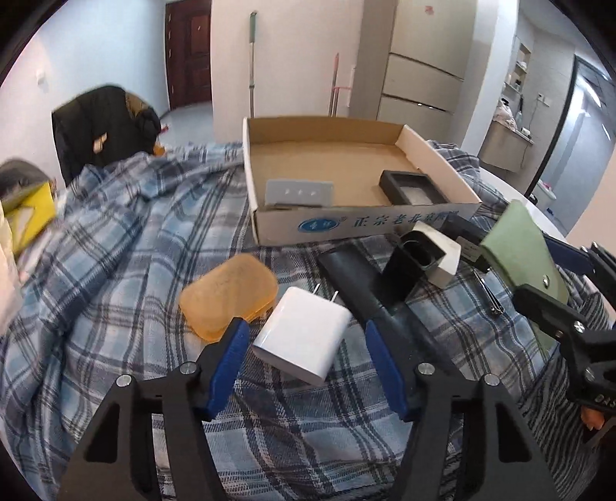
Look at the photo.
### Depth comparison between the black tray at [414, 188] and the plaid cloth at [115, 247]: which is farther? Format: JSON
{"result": "black tray"}

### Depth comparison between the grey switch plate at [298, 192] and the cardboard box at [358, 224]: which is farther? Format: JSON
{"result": "cardboard box"}

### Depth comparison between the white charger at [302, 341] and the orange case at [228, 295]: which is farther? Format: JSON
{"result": "orange case"}

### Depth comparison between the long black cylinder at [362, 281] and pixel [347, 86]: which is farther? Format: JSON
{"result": "pixel [347, 86]"}

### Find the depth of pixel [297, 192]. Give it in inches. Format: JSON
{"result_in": 6.2}

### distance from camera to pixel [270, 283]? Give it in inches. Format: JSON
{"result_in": 5.8}

